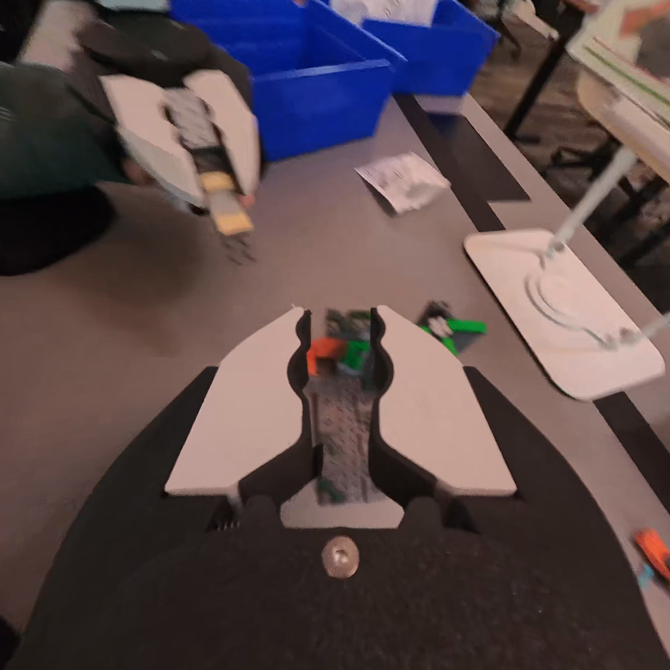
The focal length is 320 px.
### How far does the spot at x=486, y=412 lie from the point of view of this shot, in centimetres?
7.9cm

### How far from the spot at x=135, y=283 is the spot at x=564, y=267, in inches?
19.4in

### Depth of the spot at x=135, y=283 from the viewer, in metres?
0.289m

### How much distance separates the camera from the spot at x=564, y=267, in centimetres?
40.8cm

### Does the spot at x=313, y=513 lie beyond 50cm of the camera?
No

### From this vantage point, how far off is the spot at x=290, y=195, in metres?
0.391m

